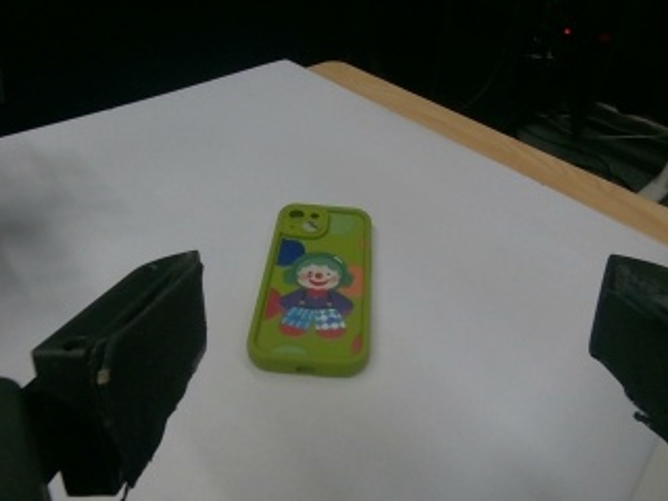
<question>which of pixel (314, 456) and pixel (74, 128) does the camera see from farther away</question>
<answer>As for pixel (314, 456) and pixel (74, 128), the farther away is pixel (74, 128).</answer>
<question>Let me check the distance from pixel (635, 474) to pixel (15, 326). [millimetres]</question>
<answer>The distance separating pixel (635, 474) and pixel (15, 326) is roughly 374 mm.</answer>
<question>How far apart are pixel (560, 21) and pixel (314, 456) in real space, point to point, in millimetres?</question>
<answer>Measured point to point, pixel (560, 21) and pixel (314, 456) are 1972 mm apart.</answer>
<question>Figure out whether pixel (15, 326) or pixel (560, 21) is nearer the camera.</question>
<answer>Comparing how far pixel (560, 21) and pixel (15, 326) are from the camera, the nearer is pixel (15, 326).</answer>
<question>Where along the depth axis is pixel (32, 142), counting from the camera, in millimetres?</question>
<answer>Pixel (32, 142) appears at a camera distance of 452 mm.</answer>
